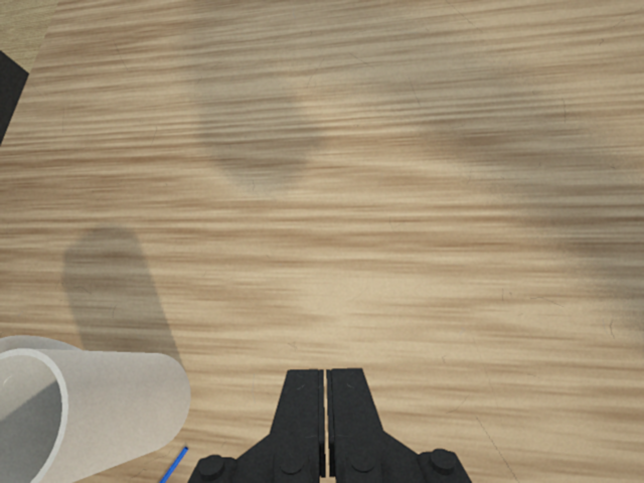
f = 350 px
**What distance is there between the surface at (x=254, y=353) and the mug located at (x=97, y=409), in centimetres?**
10.5

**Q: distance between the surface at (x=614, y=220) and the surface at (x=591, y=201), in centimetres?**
1.9

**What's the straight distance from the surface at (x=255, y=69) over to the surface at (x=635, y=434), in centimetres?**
40.7

